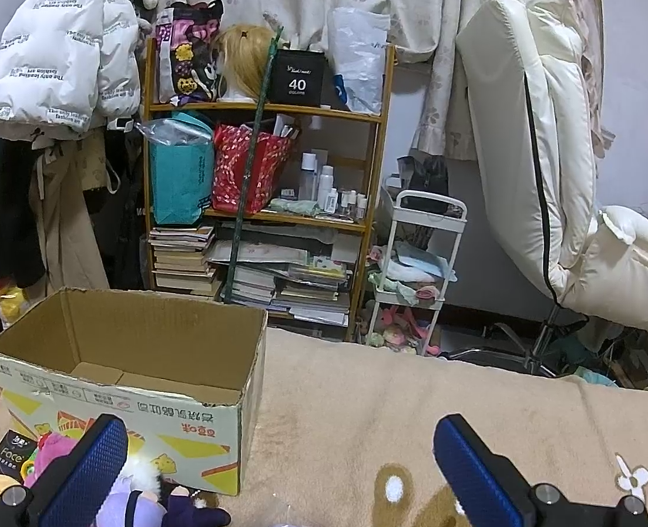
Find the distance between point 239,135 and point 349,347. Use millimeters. Roughly 704 mm.
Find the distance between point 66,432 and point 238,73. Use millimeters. Roughly 999 mm.
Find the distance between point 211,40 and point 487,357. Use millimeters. Roughly 1353 mm.
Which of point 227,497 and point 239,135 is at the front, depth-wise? Point 227,497.
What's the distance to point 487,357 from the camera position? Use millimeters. Roughly 1156 mm.
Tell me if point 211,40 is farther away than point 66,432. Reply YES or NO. YES.
